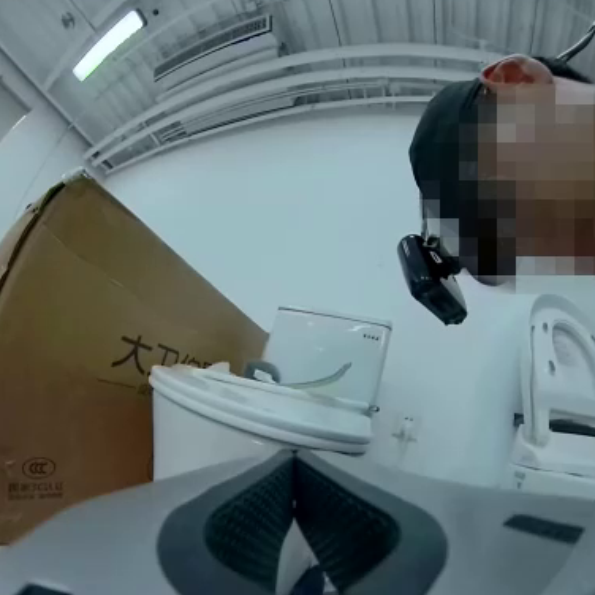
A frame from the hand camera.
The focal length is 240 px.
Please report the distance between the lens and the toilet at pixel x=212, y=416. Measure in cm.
21.0 cm

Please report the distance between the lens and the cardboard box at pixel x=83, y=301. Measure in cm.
31.3 cm

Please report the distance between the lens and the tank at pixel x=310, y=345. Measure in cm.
67.9 cm

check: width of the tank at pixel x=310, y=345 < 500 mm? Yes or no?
Yes

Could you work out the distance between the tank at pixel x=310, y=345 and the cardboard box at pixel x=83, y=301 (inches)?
21.4 in

